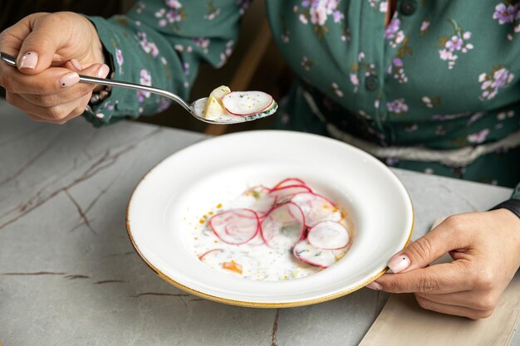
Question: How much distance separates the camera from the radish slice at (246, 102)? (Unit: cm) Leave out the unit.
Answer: 82.6

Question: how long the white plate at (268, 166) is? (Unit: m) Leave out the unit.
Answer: 0.262

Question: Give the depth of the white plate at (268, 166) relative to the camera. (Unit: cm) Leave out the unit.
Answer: 91.2

